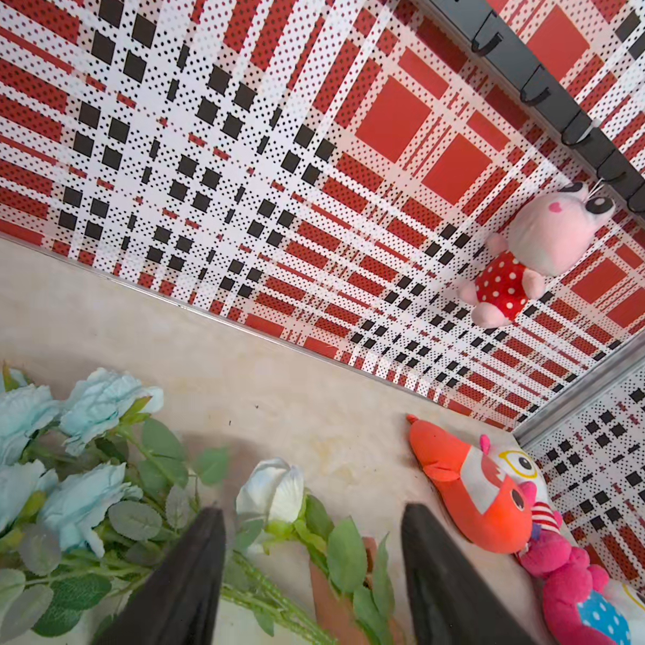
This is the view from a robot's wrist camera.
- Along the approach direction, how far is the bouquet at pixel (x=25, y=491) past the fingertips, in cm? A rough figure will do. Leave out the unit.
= 7
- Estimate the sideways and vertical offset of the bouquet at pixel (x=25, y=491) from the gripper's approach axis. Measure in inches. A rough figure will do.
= left by 6 / down by 3
